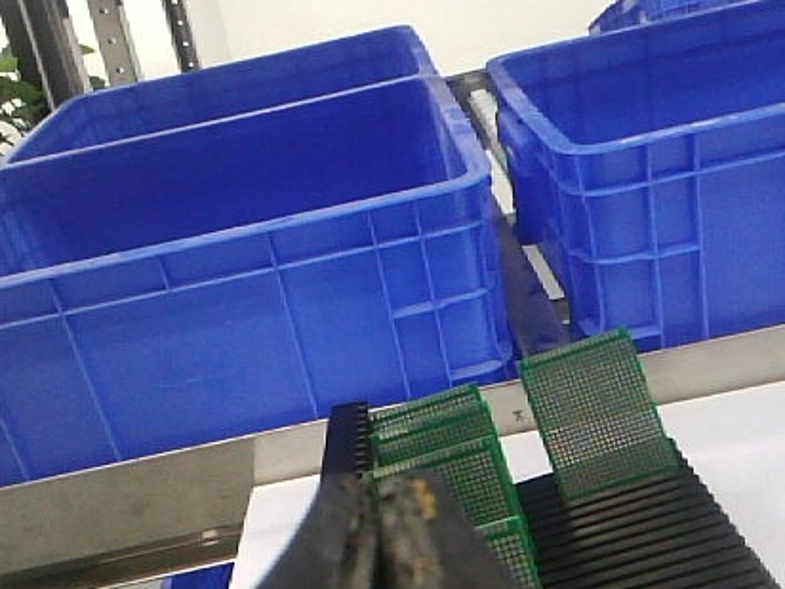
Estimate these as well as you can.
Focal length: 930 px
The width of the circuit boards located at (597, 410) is 6 cm.
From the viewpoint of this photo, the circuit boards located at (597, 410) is 47 cm away.
